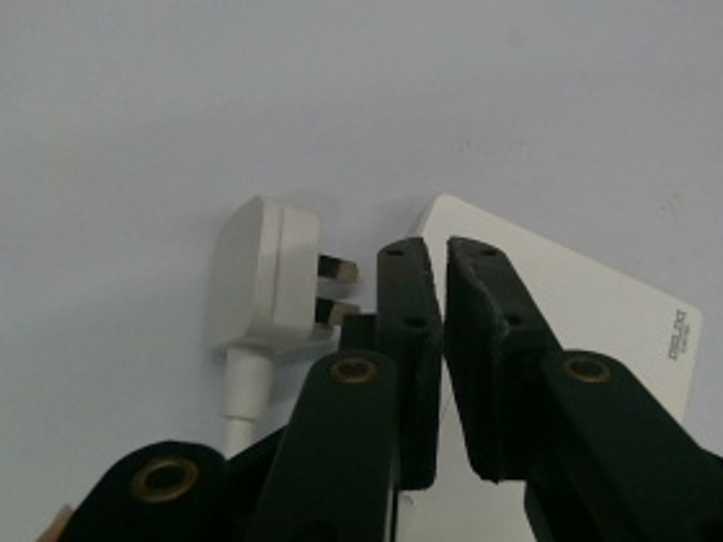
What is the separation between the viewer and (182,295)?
0.162 metres

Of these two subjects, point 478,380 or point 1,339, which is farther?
point 1,339

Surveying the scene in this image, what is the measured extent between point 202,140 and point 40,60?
0.179ft

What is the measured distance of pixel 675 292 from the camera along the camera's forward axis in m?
0.181

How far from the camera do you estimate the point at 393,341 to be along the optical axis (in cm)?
7.9

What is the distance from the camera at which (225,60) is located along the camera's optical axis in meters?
0.187

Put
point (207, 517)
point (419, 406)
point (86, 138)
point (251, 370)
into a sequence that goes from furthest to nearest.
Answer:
point (86, 138), point (251, 370), point (419, 406), point (207, 517)

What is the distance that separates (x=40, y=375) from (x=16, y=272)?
0.029m

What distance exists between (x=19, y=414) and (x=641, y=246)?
0.192 m

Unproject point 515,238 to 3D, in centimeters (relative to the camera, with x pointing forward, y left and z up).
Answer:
(15.3, -4.3, 0.9)

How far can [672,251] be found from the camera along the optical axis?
18.6cm

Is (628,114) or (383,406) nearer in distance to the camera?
(383,406)

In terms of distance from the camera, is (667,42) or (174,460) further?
(667,42)

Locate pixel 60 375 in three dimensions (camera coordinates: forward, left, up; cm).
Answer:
(15.1, 7.9, -2.8)

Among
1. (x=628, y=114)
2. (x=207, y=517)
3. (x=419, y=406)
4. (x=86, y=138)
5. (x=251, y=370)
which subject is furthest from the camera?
(x=628, y=114)

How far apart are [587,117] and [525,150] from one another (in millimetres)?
30

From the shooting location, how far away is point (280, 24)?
194 mm

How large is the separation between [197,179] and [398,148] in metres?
0.064

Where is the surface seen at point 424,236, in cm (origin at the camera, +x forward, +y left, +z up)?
(15.0, -1.7, 0.9)

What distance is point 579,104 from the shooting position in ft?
0.656

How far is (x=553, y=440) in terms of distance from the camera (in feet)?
0.226

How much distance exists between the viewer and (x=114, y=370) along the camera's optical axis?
15.3 centimetres

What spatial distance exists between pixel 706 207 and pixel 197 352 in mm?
178
